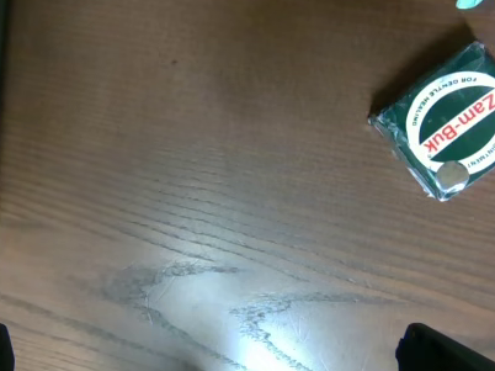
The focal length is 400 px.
<question>How much up-down offset separates the small green Zam-Buk box at x=462, y=121 from the TCP's approach line in the tool frame, in metres? Round it.</question>
<answer>Jog 0.02 m up.</answer>
<question>How far forward of the tool tip is the small green Zam-Buk box at x=462, y=121, along the tool axis, in metres? Round it.</question>
<answer>0.14 m more.</answer>
<question>How big is the sideways gap from the hand to the small green Zam-Buk box at x=462, y=121, and which way, in metres? Round it.</question>
<answer>That's 0.14 m right.</answer>
